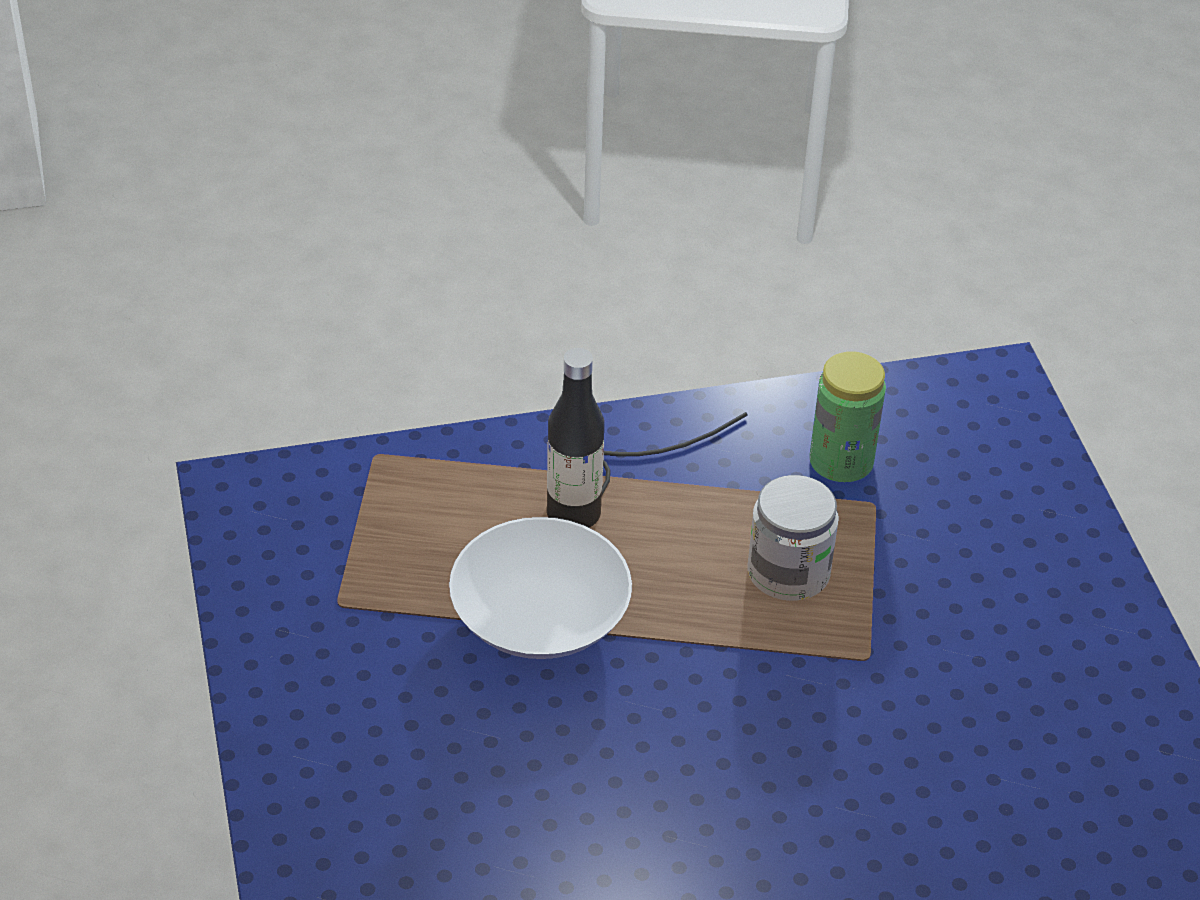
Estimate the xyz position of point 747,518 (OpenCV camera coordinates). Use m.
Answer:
(0.162, 0.075, 2.598)

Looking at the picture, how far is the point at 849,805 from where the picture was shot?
2.332 m

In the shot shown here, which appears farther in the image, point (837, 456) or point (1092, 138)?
point (1092, 138)

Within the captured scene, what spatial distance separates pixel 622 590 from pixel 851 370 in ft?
1.169

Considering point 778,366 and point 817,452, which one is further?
point 778,366

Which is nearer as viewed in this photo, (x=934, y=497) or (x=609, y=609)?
(x=609, y=609)

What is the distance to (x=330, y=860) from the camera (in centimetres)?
227.0

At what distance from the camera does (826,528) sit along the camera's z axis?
2450mm

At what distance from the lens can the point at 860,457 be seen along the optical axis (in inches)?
102.88

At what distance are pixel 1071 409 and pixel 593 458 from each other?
1.602 metres

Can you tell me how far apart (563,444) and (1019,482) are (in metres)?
0.538

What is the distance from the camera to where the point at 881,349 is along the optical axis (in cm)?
399.0

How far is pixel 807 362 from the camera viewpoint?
3.962 metres

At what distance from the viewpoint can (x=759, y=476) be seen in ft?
8.687

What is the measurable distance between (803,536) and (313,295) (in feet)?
5.864

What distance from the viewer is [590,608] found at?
8.171 feet

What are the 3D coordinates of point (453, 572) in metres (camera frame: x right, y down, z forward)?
(-0.153, 0.128, 2.460)
